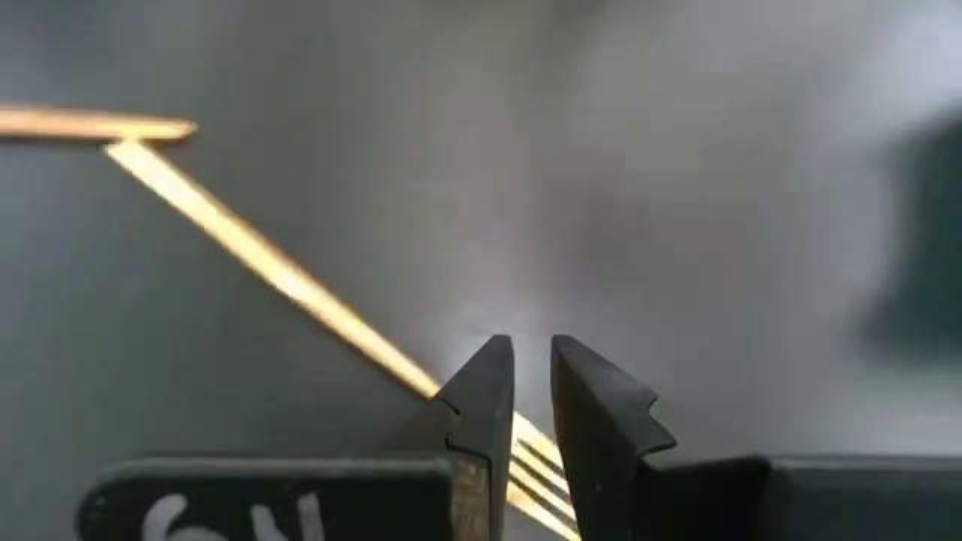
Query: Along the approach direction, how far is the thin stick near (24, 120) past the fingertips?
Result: 7.7 centimeters.
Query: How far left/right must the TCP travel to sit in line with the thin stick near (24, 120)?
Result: Left: 16.9 centimeters.
